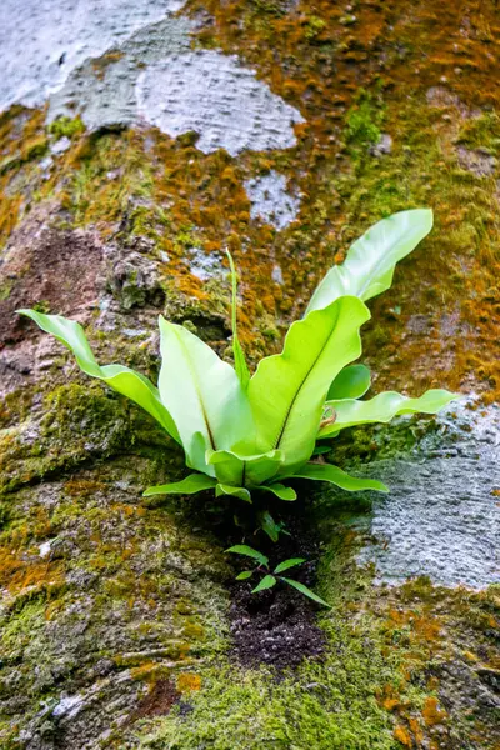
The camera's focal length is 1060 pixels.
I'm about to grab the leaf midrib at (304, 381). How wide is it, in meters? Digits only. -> 0.003
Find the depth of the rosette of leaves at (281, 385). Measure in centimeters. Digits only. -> 106.1
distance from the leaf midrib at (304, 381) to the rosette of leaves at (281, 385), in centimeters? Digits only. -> 2.3
